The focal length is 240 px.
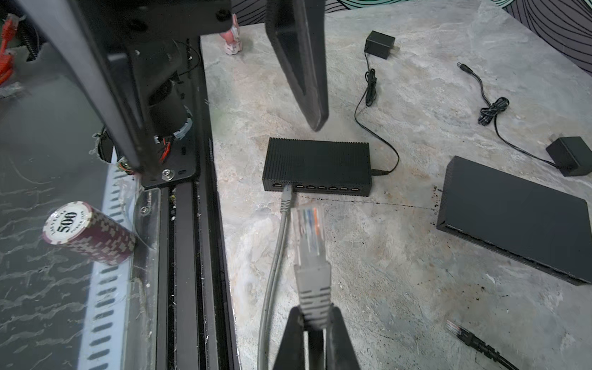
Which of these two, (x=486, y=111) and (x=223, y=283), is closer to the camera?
(x=223, y=283)

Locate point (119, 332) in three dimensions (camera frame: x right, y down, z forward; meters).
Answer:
(-0.175, 0.138, 0.257)

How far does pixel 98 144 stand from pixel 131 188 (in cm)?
10.4

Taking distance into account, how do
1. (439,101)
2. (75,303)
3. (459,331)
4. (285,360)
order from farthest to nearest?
(439,101)
(75,303)
(459,331)
(285,360)

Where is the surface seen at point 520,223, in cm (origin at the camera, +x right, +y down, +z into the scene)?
(26.4, 4.2, 26.1)

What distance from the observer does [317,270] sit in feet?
0.28

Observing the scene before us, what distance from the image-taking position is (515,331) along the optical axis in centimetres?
23.2

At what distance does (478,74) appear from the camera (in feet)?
1.41

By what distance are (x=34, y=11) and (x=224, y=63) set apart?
0.44 metres

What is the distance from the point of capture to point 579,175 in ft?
1.02

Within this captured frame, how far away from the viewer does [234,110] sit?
15.98 inches

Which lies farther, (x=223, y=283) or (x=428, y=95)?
(x=428, y=95)

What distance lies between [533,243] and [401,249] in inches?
5.65

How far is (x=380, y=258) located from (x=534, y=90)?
434 mm

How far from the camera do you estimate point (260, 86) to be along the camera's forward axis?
17.08 inches

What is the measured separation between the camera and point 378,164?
0.34m

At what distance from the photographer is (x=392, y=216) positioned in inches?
11.85

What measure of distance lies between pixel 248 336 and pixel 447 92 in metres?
0.46

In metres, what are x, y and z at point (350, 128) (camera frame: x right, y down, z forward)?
(0.089, -0.085, 0.376)

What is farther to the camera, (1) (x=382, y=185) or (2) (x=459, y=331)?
(1) (x=382, y=185)

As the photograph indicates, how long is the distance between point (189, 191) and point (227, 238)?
0.282 ft

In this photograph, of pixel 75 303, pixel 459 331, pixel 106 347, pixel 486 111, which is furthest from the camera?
pixel 486 111

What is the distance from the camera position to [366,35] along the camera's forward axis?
19.72 inches
